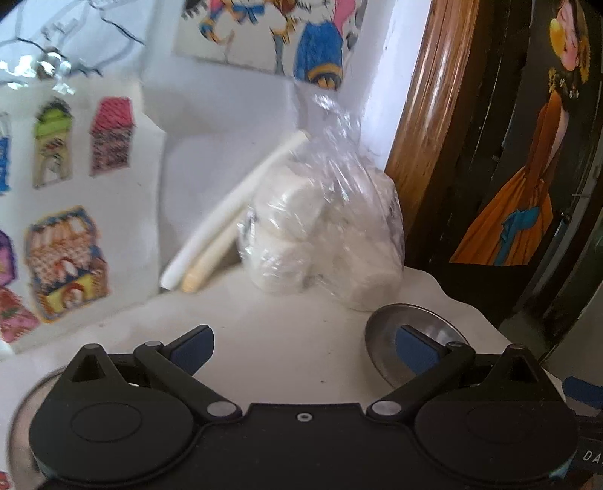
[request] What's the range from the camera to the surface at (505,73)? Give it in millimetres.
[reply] Close to 421 millimetres.
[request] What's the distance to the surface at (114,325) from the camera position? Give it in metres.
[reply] 0.230 metres from the camera.
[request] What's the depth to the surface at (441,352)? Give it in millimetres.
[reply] The depth is 93 millimetres.
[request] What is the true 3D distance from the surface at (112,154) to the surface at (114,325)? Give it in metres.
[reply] I'd say 0.163 metres.
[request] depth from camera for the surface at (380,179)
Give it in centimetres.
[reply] Roughly 34.8 centimetres.
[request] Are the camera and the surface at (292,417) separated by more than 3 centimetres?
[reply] Yes
